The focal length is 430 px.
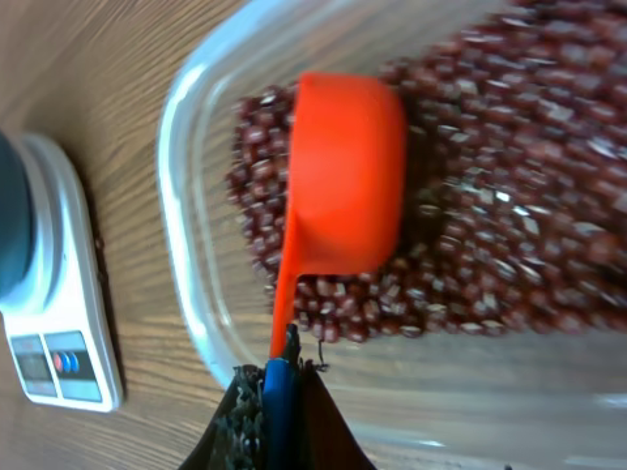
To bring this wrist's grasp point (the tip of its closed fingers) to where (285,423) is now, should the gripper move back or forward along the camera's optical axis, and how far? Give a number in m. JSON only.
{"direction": "back", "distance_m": 0.026}

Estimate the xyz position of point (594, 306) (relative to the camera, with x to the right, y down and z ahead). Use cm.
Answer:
(7.1, 1.8, 11.1)

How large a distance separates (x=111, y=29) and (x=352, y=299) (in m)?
0.257

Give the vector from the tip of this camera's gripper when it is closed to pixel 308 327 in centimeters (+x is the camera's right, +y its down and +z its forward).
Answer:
(0.4, -0.1, 5.9)

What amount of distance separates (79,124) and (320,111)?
274mm

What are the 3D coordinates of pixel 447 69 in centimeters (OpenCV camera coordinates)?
(3.9, -4.8, 12.6)

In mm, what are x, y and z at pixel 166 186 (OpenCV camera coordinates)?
(-49, -16, 137)

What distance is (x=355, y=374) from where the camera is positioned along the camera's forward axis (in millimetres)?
190

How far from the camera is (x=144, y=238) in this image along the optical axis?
0.274 meters

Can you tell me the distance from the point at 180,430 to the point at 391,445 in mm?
149

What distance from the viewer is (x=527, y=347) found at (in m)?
0.150

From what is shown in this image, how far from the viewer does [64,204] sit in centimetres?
28.8

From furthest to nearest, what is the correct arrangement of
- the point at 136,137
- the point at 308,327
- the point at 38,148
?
1. the point at 38,148
2. the point at 136,137
3. the point at 308,327

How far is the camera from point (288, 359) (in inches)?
3.39

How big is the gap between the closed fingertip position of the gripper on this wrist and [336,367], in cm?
10.5

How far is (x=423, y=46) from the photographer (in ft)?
0.527

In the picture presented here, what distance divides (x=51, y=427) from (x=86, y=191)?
237mm

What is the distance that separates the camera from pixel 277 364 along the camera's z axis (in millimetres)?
82

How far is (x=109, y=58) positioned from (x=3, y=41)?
196 millimetres

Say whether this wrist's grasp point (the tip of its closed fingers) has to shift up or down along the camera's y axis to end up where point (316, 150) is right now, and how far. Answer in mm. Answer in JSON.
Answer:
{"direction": "up", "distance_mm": 57}

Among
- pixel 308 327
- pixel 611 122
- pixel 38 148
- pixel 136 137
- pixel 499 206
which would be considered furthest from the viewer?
pixel 38 148

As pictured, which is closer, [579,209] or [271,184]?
[579,209]

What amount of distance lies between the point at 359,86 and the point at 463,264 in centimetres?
6.3

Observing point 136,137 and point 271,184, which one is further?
point 136,137

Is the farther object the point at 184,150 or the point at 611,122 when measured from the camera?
the point at 184,150

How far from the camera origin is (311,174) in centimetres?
11.3

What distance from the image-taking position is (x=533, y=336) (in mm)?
148
